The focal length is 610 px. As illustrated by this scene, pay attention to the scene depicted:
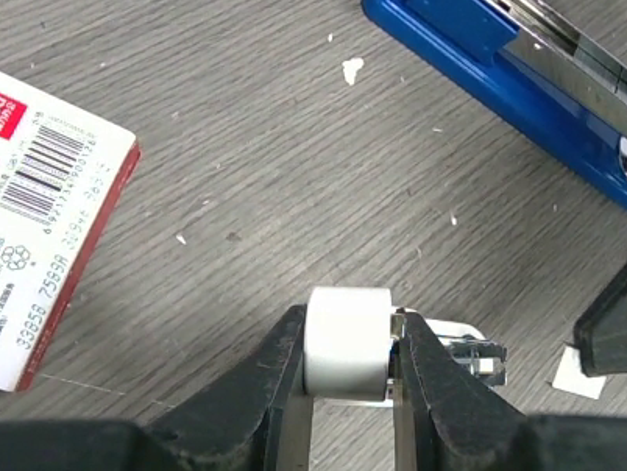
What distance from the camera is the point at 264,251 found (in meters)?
0.186

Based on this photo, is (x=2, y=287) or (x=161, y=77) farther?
(x=161, y=77)

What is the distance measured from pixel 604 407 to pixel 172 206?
6.95 inches

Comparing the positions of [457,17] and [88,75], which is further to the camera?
[457,17]

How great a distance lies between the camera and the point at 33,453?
0.035 meters

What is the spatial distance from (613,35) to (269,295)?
0.200m

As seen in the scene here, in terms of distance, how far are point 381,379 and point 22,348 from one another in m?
0.085

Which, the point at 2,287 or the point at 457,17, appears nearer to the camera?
the point at 2,287

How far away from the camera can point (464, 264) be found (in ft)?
0.699

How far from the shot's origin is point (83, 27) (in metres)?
0.177

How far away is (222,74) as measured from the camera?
191 millimetres

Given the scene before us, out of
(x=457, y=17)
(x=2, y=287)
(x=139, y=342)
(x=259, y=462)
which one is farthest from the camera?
(x=457, y=17)

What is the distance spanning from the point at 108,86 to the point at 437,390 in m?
0.132

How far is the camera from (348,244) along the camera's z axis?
0.647ft

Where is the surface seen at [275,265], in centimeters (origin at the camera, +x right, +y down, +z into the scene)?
(-1.1, 0.9, 18.7)

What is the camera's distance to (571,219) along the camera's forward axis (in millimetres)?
237

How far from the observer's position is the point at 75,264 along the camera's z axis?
15.2 cm

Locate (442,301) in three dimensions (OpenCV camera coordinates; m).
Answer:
(0.044, 0.023, 0.207)

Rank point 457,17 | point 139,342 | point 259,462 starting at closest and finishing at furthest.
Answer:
1. point 259,462
2. point 139,342
3. point 457,17

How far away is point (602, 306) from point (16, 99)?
15.6 centimetres

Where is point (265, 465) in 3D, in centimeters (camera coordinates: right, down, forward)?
(-0.6, 3.2, 8.3)

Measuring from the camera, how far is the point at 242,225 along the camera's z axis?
185 mm
